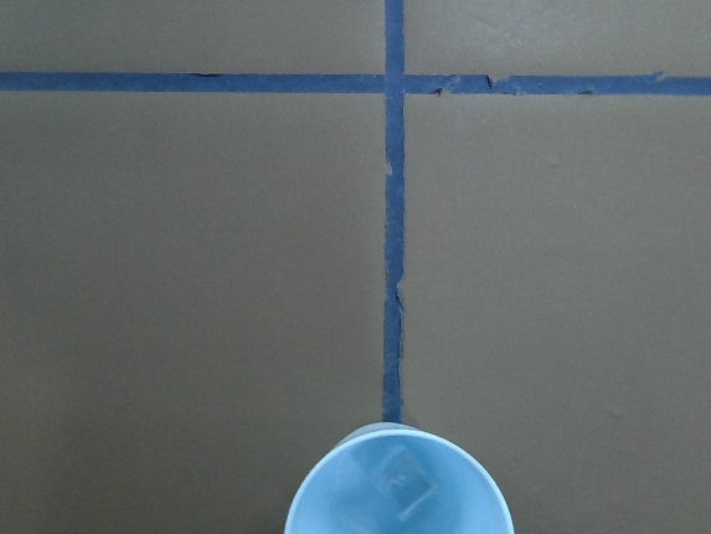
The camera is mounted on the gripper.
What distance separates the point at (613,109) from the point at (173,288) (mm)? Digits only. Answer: 238
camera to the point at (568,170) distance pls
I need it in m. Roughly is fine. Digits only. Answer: 0.29
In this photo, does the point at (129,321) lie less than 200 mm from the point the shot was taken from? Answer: Nope.
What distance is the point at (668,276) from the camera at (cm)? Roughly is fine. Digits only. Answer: 28
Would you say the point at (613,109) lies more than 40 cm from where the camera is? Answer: Nope.
